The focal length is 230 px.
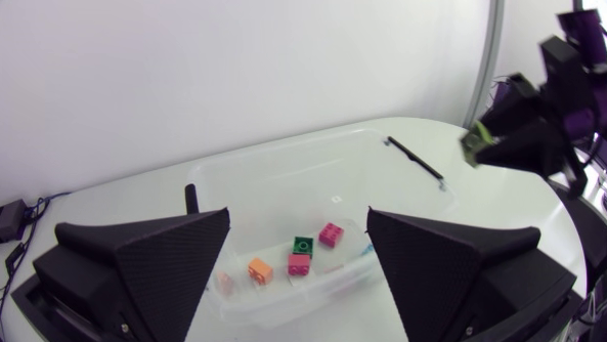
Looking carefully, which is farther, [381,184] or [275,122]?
[275,122]

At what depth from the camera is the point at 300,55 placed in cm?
54.8

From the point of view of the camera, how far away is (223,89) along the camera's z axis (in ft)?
1.664

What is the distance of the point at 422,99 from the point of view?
902 millimetres

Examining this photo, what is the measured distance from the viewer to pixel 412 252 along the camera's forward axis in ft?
0.229

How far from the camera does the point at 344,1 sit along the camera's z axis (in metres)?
0.500

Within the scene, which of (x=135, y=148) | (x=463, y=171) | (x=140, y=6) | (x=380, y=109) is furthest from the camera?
(x=380, y=109)

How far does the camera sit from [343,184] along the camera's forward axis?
0.377m

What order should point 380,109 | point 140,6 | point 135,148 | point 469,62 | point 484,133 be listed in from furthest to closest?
point 469,62
point 380,109
point 135,148
point 140,6
point 484,133

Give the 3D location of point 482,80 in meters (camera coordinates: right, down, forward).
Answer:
(0.734, -0.350, 0.682)

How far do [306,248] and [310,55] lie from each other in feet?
1.557

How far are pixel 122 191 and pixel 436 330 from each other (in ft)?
2.040

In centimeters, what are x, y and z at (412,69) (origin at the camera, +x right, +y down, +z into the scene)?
(42.4, -38.6, 76.5)

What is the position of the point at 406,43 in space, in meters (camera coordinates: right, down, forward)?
(0.377, -0.450, 0.683)

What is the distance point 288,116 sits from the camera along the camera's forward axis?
2.097ft

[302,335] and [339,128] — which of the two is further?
[339,128]

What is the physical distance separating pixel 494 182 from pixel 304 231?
59.4 centimetres

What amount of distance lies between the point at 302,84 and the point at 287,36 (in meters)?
0.143

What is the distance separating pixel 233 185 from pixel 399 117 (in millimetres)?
811

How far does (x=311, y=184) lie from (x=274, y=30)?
386mm

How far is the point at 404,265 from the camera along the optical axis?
7.3 cm

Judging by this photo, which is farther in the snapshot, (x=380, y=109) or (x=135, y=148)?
(x=380, y=109)

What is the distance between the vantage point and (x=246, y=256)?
1.177 ft
